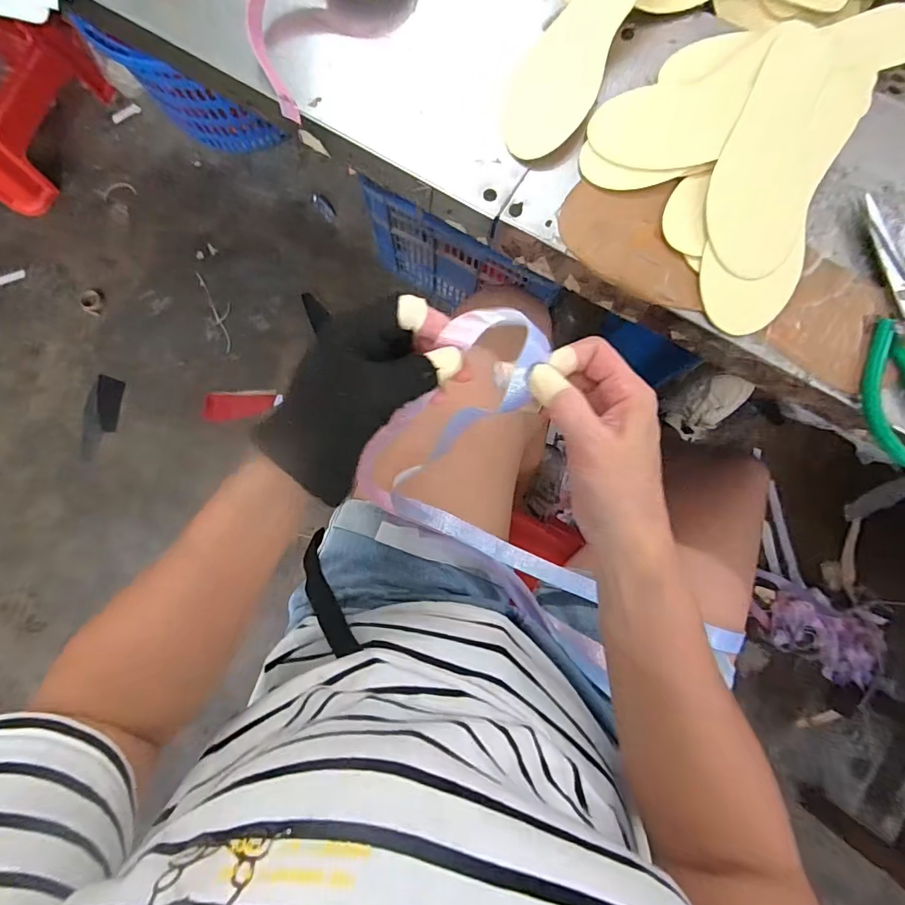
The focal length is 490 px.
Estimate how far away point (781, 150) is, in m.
0.343
